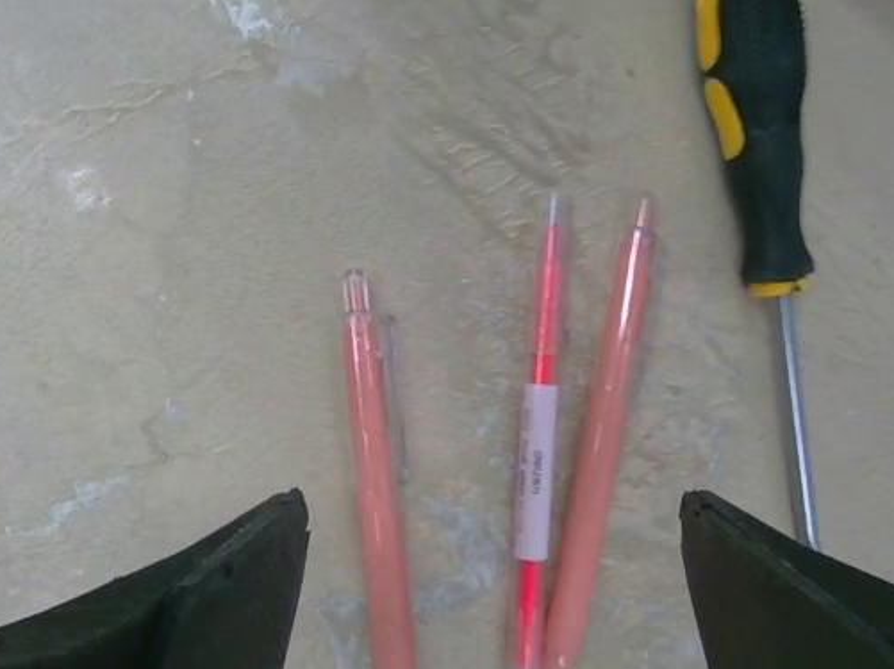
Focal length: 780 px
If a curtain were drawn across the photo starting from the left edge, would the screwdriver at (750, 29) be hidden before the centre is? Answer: no
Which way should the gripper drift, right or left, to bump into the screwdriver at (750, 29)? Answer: right
